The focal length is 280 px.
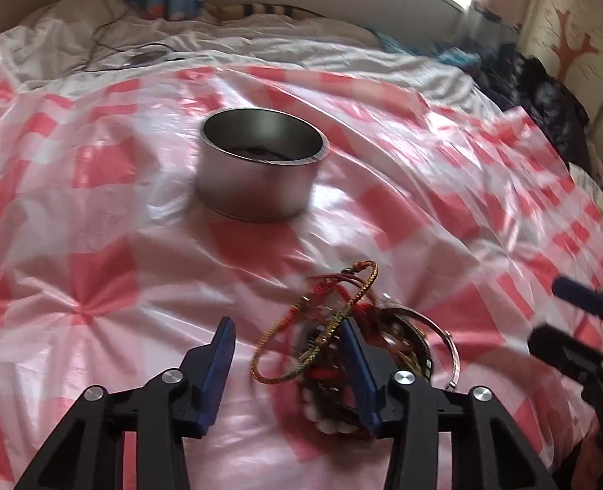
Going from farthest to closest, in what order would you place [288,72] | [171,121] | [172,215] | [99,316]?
[288,72]
[171,121]
[172,215]
[99,316]

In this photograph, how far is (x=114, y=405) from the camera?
60mm

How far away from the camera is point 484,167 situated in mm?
350

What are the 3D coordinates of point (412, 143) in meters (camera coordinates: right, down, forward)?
(0.153, -0.139, 0.340)

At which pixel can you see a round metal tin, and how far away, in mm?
[252,192], 176 mm

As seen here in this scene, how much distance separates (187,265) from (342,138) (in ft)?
0.706

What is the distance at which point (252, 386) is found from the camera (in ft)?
0.404

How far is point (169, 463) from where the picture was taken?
41 mm

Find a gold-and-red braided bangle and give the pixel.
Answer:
(319, 321)

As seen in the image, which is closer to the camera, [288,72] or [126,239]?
[126,239]

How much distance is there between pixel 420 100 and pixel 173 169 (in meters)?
0.497

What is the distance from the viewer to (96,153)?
184 mm

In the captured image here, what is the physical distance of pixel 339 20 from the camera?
2.601 ft

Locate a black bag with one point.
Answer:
(551, 93)

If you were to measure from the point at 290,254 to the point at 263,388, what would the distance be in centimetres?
8.8

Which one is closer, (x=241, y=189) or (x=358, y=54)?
(x=241, y=189)

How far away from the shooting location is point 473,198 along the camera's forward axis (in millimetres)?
285

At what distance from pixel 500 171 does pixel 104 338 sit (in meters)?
0.538

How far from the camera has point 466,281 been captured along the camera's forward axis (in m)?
0.181

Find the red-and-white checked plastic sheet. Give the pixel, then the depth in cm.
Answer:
(64,232), 14.1 cm

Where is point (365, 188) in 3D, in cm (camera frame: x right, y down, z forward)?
(5.6, -4.9, 23.3)
